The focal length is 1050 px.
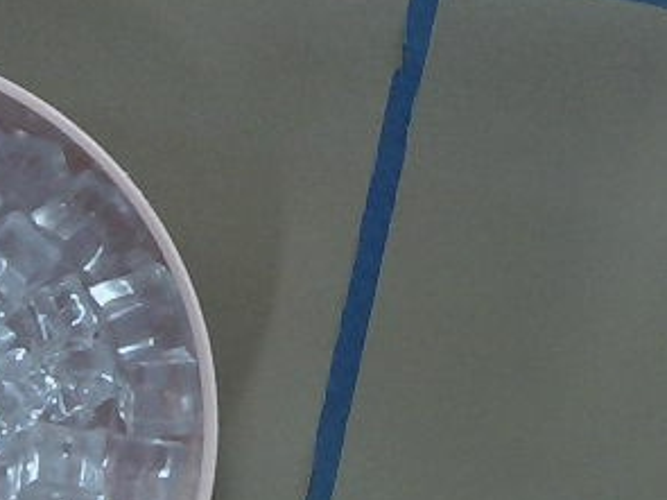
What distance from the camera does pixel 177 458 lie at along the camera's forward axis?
12.59 inches

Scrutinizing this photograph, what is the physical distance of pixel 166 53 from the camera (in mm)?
367

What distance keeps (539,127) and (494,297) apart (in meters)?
0.062

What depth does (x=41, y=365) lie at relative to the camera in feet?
1.055

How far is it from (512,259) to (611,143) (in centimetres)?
5.4

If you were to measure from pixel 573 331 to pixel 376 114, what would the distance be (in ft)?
0.338

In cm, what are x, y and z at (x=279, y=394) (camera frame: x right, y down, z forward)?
(-1.9, 5.1, 37.1)

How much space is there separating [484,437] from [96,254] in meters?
0.151

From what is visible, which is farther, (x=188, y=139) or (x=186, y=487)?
(x=188, y=139)

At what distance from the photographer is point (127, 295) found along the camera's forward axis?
1.023 ft

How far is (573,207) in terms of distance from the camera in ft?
1.197

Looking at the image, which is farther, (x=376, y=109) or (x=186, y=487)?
(x=376, y=109)

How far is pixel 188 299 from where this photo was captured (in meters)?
0.283

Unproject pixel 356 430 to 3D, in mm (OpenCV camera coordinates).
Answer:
(8, 63, 371)

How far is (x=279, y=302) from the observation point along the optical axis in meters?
0.370

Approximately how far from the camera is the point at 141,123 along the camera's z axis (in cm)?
36.8

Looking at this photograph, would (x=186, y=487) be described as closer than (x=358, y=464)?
Yes

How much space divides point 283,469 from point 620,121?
0.170 meters

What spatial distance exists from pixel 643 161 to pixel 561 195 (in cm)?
3.1

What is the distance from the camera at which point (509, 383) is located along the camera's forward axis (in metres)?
0.368

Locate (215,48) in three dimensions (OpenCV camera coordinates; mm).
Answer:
(-41, -71, 366)
